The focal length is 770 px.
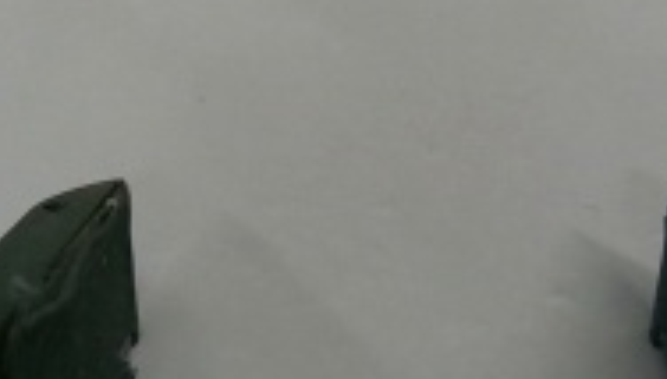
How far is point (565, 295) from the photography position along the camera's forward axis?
0.108m

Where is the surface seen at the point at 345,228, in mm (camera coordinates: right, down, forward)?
(2, 6, 113)

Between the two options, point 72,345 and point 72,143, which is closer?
point 72,345

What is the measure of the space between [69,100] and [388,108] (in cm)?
5.2

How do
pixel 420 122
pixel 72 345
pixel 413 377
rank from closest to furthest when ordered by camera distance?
pixel 72 345
pixel 413 377
pixel 420 122

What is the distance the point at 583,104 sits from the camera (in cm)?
12.4

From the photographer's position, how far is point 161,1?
135 millimetres

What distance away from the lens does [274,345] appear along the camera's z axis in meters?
0.104

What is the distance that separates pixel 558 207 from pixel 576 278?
1.1cm

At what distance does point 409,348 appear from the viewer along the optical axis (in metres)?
0.104

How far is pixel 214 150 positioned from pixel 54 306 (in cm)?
5.4

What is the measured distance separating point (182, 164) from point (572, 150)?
0.060 metres

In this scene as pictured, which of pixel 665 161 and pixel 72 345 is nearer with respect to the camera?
pixel 72 345

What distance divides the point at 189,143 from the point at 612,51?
7.2 centimetres

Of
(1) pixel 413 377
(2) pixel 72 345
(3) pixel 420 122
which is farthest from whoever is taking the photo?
(3) pixel 420 122

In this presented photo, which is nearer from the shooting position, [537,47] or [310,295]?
[310,295]

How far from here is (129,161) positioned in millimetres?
119

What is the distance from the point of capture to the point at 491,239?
11.2cm

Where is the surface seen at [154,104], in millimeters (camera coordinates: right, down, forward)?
(-29, -14, 124)

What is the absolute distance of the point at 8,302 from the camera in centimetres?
6.4

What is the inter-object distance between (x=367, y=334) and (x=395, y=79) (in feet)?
0.144

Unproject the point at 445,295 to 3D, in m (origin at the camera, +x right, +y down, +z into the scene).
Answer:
(0.016, 0.015, 0.108)

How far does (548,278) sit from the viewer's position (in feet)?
0.359
